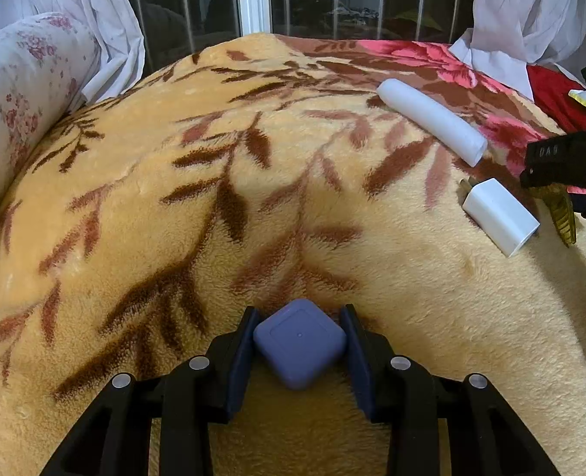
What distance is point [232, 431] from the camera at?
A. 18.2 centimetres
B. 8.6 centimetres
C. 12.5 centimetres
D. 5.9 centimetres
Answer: B
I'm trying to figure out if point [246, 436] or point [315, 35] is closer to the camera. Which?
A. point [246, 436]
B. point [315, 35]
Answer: A
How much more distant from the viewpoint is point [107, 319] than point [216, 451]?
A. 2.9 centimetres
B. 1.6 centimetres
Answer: A
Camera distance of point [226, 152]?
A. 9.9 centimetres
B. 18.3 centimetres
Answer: B
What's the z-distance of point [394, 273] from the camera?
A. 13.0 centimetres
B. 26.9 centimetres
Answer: A
